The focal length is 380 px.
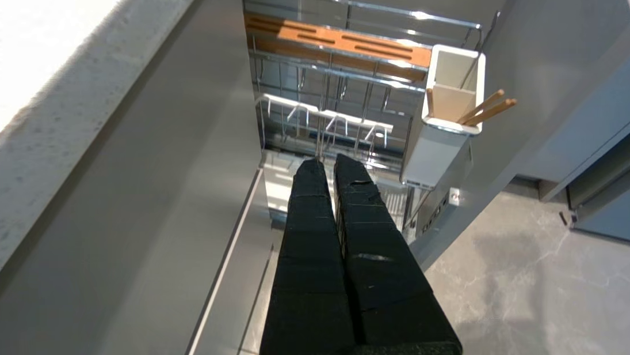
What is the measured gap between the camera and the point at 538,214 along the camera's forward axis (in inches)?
42.03

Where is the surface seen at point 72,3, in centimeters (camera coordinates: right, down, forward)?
(-10.9, -7.7, 16.2)

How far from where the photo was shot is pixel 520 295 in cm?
95.2

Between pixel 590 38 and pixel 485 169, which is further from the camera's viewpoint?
pixel 485 169

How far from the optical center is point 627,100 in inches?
30.37

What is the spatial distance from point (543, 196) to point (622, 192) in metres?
0.205

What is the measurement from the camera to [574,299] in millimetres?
955

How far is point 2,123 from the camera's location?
5.14 inches

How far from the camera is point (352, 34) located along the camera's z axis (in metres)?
0.587

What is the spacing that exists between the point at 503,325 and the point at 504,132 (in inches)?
24.24

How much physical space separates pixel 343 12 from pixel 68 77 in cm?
68.1

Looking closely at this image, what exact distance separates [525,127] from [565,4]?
13.7 centimetres

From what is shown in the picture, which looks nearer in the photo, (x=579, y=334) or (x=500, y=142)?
(x=500, y=142)

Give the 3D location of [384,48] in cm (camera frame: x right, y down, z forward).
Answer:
(10.1, -19.1, 56.8)

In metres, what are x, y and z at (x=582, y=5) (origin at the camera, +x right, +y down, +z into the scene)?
(0.266, -0.171, 0.389)

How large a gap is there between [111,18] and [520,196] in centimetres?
114.9

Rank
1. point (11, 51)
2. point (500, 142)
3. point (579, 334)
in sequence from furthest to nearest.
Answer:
point (579, 334) > point (500, 142) > point (11, 51)

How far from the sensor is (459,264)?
0.982 metres

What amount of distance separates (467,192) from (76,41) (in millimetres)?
570

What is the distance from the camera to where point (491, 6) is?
68.6cm

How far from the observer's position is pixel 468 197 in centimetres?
59.4

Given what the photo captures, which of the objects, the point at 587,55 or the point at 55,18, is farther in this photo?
the point at 587,55

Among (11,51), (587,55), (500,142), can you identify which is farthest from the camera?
(500,142)
